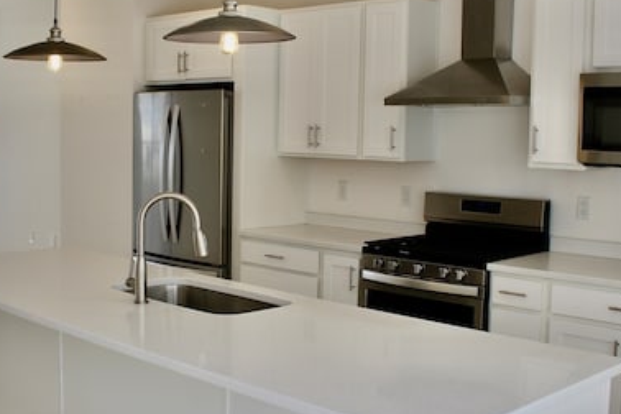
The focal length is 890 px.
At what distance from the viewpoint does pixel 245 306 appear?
3.32m

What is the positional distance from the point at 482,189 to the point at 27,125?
180 inches

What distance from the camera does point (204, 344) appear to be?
253cm

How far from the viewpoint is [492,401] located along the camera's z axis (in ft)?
6.79

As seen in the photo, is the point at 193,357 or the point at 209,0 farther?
the point at 209,0

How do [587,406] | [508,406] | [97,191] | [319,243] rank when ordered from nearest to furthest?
[508,406], [587,406], [319,243], [97,191]

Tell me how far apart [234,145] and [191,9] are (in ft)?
3.94

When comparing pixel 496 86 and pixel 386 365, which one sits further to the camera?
pixel 496 86

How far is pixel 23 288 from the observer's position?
130 inches

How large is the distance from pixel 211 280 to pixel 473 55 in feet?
6.15

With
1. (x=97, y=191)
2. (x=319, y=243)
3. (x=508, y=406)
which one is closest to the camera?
(x=508, y=406)

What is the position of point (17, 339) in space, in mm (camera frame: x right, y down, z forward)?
(-1187, 536, 3535)

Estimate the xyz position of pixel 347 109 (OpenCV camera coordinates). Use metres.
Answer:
(0.20, -0.54, 4.94)

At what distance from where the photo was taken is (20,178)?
7.81 metres

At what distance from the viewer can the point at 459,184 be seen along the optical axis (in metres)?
4.86

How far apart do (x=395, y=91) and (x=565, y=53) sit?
3.22 feet

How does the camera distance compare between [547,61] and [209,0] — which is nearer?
[547,61]

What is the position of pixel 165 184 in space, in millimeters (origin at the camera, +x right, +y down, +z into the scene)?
(-885, -135, 5346)

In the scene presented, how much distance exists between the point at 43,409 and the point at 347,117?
235cm

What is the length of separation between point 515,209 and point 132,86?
250 centimetres

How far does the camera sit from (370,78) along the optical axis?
4.81 m

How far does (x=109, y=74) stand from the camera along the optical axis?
5740mm

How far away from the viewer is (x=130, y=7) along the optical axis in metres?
5.52
